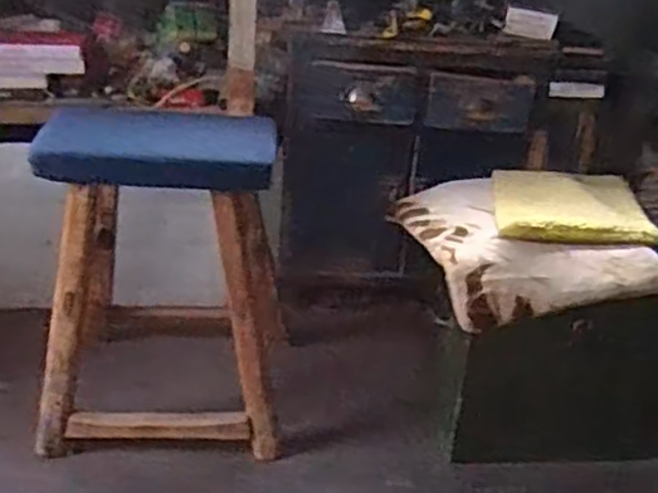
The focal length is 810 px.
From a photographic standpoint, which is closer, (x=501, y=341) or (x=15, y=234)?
(x=501, y=341)

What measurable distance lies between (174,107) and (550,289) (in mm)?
708

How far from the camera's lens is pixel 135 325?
53.34 inches

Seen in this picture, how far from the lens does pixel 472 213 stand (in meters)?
1.160

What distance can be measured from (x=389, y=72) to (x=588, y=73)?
345 mm

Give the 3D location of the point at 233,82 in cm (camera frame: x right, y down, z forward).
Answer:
(-15.8, -27.1, 134.1)

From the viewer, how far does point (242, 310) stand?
116.6cm

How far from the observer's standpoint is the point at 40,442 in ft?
3.823

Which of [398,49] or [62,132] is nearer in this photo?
[62,132]

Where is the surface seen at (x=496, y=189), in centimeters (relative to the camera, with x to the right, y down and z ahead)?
(25.7, -8.8, 123.5)

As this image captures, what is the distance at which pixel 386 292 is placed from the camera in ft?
4.938

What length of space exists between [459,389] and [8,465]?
26.01 inches

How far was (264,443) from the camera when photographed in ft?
3.945

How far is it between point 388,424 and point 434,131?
50.6cm

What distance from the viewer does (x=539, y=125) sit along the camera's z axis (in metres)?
1.420

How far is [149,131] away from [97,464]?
489 millimetres

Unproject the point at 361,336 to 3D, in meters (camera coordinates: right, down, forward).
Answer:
(0.061, 0.168, 1.512)

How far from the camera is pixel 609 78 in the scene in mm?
1381

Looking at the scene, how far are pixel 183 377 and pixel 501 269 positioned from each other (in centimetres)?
60.5

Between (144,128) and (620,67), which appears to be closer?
(144,128)

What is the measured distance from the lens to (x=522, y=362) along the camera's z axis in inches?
47.13
